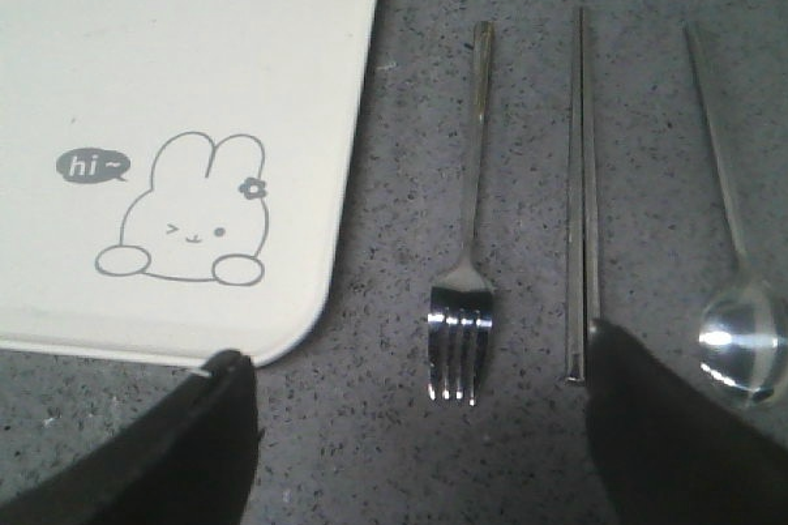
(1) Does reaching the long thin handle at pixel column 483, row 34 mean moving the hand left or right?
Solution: right
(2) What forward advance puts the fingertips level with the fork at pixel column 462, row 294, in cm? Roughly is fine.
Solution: 13
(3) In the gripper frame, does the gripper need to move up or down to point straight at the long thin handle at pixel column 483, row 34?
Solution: up
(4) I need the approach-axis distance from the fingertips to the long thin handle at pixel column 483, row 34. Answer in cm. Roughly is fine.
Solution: 23
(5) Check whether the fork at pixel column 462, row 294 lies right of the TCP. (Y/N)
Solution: Y.
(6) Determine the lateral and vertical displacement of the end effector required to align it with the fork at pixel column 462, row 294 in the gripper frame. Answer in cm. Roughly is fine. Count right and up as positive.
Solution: (2, -5)
